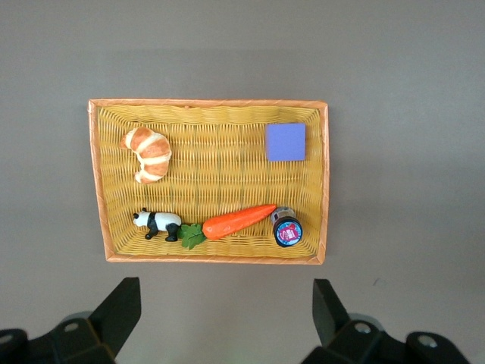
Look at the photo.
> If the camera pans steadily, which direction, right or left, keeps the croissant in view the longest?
Left
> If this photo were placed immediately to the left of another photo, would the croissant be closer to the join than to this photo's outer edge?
No
